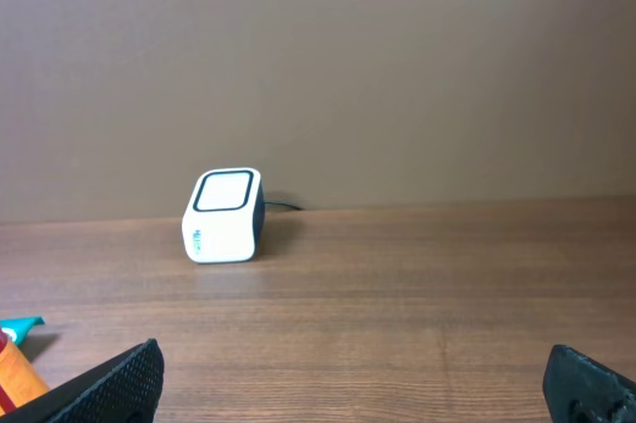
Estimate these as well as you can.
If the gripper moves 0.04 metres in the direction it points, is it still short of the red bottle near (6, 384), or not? yes
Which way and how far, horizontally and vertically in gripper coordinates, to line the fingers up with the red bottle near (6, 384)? left: 0.176 metres / down: 0.088 metres
